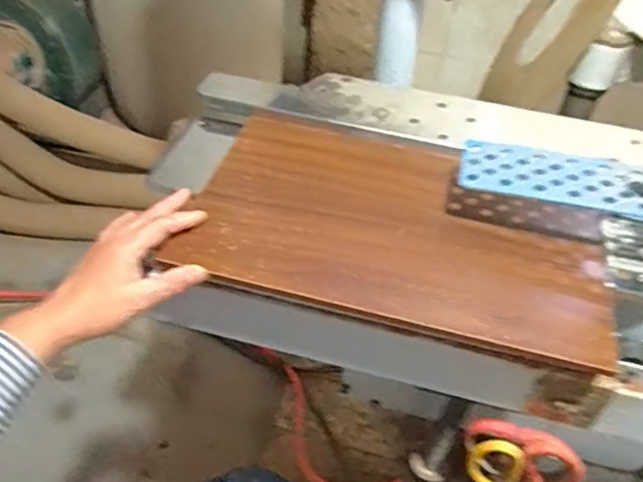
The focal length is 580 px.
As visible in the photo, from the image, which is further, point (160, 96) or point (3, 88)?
point (160, 96)

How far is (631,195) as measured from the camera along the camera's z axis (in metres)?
0.517

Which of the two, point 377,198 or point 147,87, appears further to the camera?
point 147,87

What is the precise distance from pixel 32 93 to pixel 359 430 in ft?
4.819

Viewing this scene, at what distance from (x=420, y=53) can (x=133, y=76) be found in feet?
3.450

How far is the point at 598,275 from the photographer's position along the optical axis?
0.536 meters

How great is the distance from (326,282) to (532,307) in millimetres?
177

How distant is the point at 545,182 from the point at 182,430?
1143 millimetres

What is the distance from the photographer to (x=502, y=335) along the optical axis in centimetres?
46.7

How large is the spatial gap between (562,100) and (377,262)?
2.434 feet

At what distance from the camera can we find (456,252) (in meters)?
0.528

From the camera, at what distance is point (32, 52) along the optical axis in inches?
70.27

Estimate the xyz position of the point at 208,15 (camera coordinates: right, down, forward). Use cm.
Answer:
(-37.0, -73.9, 188.4)

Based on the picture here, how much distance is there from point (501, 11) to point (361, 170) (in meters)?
1.750

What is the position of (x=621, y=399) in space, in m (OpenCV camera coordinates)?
(0.254, 0.134, 0.488)

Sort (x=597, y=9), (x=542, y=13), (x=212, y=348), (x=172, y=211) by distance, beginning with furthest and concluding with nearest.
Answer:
(x=212, y=348) > (x=542, y=13) > (x=597, y=9) > (x=172, y=211)

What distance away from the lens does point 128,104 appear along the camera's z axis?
2.093 metres

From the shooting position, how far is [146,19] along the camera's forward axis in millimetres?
1871

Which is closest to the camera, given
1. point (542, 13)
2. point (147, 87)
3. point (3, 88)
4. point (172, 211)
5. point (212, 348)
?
point (172, 211)

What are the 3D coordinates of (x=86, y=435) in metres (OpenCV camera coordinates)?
(-0.562, 0.464, 1.373)

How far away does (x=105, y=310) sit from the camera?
18.16 inches

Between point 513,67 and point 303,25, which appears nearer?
point 513,67

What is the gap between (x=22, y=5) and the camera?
5.538ft
